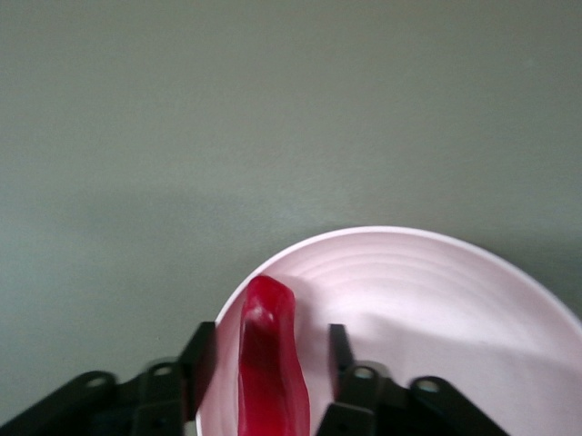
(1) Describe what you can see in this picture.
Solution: A glossy red object that looks like a chili pepper sits between your black gripper fingers, over a pale pink plate on a plain grey-green surface.
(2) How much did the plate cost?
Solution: Can't tell from the photo.
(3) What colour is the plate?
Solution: Pale pink.
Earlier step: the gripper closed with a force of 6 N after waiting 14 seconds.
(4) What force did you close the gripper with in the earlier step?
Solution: I closed the gripper with a force of 6 N.
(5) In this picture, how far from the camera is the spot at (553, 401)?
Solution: 0.159 metres
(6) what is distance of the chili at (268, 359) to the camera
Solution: 0.168 metres
